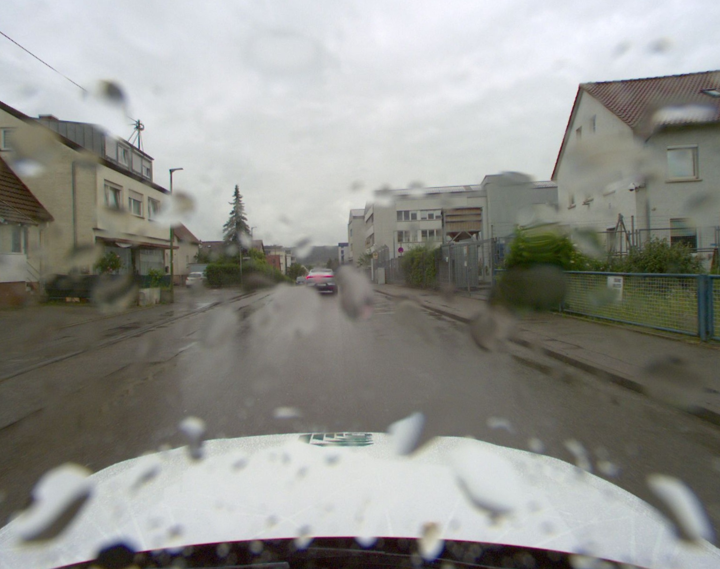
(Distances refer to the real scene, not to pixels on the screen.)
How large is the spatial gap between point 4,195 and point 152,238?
33.3 ft

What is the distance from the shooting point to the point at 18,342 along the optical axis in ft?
31.2

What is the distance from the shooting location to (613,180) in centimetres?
2363

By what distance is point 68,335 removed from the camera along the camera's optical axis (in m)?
10.7

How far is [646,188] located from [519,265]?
10.9 m

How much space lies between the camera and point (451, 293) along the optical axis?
21404 millimetres

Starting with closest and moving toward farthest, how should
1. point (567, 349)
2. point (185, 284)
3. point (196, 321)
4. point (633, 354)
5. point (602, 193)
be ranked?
point (633, 354), point (567, 349), point (196, 321), point (602, 193), point (185, 284)

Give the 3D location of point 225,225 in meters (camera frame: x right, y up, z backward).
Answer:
(-15.00, 6.41, -49.14)

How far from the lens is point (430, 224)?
2840 inches

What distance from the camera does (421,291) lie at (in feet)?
84.8

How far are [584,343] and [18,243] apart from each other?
19.3 metres

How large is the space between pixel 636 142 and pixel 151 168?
26931 millimetres

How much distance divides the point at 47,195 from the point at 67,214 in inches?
52.0

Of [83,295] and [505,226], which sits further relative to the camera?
[505,226]

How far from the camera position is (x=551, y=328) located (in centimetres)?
976

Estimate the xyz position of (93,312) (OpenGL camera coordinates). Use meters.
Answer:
(-9.38, -0.97, -15.36)

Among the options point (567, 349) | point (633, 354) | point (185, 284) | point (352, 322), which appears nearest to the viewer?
point (633, 354)

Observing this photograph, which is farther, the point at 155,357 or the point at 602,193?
the point at 602,193

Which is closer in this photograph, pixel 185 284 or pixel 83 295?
pixel 83 295

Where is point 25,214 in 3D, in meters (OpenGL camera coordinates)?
(-14.30, 2.95, -18.28)

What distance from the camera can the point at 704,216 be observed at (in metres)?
20.4

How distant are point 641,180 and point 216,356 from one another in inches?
803

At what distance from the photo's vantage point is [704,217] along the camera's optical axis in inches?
805
